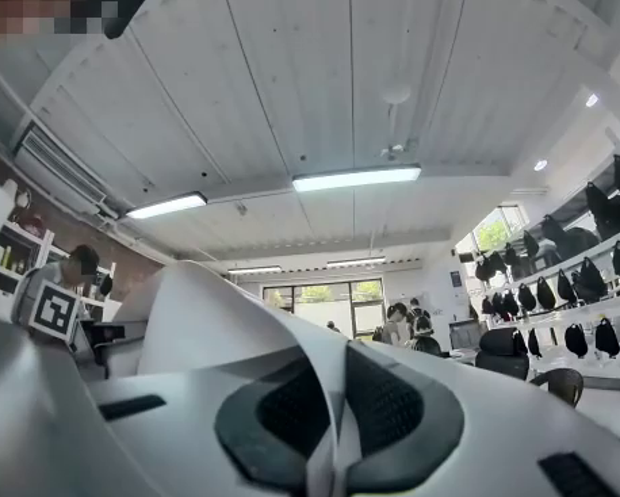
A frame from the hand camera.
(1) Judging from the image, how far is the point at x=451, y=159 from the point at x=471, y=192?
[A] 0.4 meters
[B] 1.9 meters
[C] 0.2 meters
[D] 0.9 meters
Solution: [D]
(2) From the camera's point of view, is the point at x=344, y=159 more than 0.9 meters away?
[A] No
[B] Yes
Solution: [B]
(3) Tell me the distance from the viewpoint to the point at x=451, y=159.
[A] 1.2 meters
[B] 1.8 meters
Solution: [B]
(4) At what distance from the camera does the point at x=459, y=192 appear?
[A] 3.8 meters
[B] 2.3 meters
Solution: [B]
